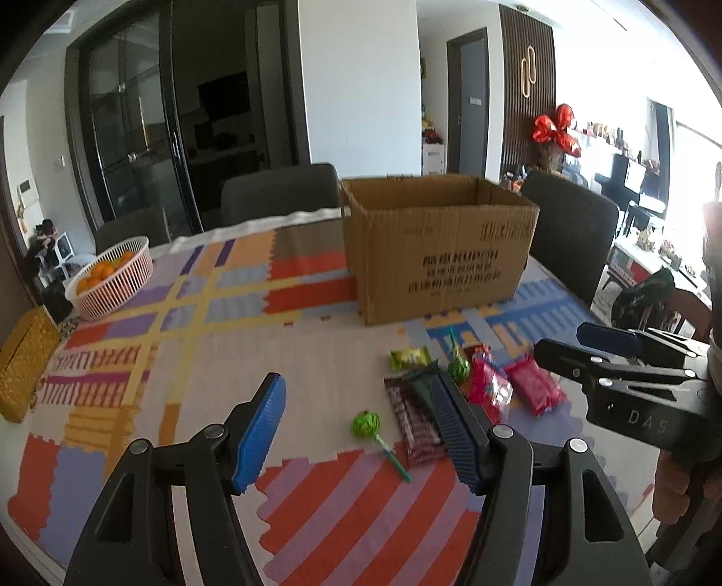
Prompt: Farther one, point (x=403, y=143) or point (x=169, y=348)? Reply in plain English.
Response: Of the pair point (x=403, y=143) and point (x=169, y=348), the one farther out is point (x=403, y=143).

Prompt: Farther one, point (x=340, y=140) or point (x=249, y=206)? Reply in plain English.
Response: Of the pair point (x=340, y=140) and point (x=249, y=206), the one farther out is point (x=340, y=140).

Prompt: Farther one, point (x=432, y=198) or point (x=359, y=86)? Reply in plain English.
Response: Of the pair point (x=432, y=198) and point (x=359, y=86), the one farther out is point (x=359, y=86).

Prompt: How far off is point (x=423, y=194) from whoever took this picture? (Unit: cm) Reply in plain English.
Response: The camera is separated from point (x=423, y=194) by 39.1 centimetres.

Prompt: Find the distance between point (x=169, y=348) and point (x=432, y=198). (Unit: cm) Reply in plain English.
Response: The direct distance between point (x=169, y=348) and point (x=432, y=198) works out to 45.5 centimetres.

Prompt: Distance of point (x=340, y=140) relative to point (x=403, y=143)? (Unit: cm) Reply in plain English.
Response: A straight line from point (x=403, y=143) to point (x=340, y=140) would be 33.8 centimetres long.

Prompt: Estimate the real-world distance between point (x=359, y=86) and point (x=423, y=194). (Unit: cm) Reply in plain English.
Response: The estimated distance from point (x=423, y=194) to point (x=359, y=86) is 113.4 centimetres.

